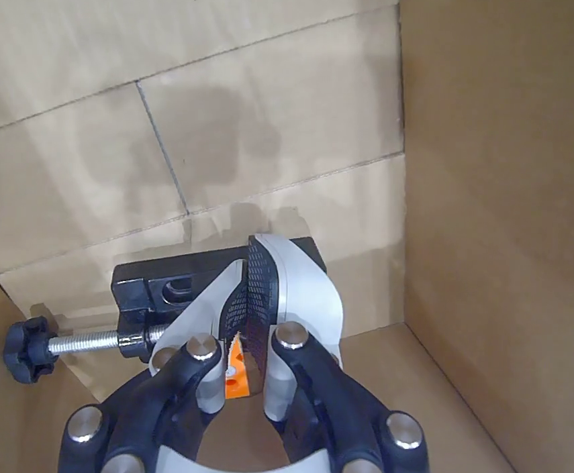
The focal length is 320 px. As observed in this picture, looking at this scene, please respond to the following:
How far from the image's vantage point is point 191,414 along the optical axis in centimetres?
7.8

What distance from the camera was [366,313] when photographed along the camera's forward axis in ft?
0.755

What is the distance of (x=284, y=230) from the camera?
0.597 feet

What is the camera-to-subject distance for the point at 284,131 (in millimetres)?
155

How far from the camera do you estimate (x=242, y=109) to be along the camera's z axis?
0.475 feet

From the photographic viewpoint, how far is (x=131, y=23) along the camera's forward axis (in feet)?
0.385

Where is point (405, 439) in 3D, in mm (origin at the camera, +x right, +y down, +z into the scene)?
(24, 42, 69)

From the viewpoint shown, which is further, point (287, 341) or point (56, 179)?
point (56, 179)

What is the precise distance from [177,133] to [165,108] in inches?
0.47

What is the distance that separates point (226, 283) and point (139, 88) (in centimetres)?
9.2

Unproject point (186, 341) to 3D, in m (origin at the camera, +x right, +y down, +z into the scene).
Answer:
(-0.027, 0.029, 0.084)

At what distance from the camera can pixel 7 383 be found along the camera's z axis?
0.484 ft

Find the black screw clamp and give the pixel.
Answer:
(143, 286)

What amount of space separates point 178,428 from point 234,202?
0.368 ft

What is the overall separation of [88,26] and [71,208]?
0.082 metres

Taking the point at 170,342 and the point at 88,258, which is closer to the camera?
the point at 170,342

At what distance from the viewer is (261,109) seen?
0.147 metres

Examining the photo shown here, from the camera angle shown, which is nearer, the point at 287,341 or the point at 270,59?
the point at 287,341
